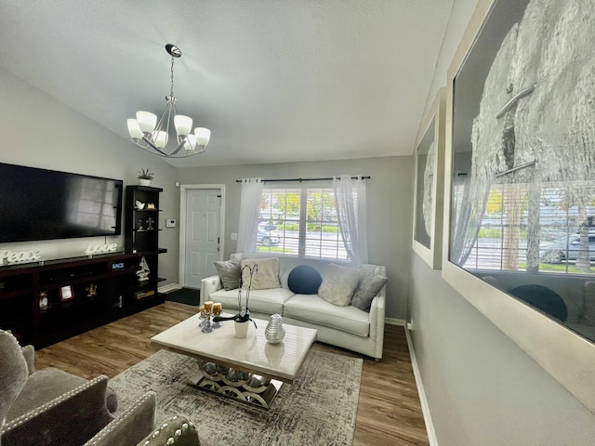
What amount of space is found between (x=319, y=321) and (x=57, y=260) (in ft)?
10.2

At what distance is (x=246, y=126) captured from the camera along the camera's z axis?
9.31ft

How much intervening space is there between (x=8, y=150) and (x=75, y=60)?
4.09 feet

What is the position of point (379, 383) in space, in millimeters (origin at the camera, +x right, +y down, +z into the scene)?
(707, 1377, 1990)

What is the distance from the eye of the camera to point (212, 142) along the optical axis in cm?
335

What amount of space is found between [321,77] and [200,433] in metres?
2.75

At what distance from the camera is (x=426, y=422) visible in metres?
1.57

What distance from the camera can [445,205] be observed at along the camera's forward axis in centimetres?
100

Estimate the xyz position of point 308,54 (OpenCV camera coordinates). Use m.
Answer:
(0.08, -1.26, 1.73)

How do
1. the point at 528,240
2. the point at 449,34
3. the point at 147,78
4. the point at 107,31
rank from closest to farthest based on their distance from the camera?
the point at 528,240
the point at 449,34
the point at 107,31
the point at 147,78

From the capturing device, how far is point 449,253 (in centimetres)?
96

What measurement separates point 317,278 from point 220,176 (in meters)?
2.51

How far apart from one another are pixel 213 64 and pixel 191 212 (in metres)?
3.02

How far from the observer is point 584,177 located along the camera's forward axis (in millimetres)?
339

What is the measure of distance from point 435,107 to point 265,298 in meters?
2.45

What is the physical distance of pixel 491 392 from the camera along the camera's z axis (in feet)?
2.49

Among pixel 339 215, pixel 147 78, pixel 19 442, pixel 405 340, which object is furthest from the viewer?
pixel 339 215

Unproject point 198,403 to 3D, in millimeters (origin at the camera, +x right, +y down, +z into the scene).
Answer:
(-744, 1359, 1741)

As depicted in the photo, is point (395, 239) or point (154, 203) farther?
point (154, 203)

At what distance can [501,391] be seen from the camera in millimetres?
701

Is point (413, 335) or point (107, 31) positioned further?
point (413, 335)

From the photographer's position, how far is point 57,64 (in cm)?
225

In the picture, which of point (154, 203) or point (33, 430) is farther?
point (154, 203)
